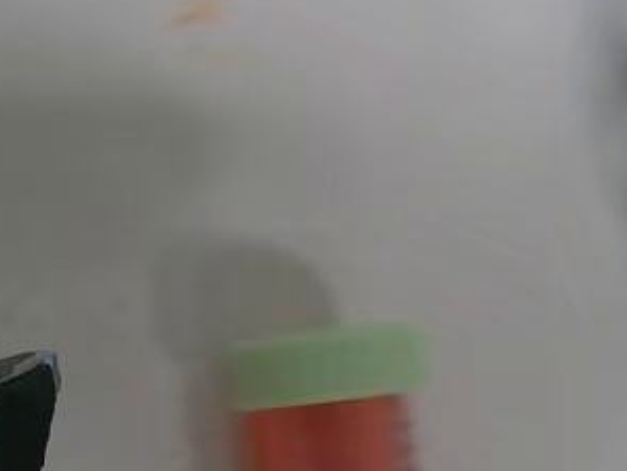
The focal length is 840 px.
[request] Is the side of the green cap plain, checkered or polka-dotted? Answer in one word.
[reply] Plain
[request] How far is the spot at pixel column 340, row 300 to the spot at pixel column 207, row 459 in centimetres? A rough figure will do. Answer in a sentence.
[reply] It's about 4 cm.
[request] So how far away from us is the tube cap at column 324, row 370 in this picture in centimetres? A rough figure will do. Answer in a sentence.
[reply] It's about 15 cm away.
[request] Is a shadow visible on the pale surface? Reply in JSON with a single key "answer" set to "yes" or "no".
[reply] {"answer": "yes"}
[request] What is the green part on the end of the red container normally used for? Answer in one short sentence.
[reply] It is used to close the container and keep its contents inside.
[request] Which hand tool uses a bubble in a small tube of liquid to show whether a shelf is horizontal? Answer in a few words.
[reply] A spirit level
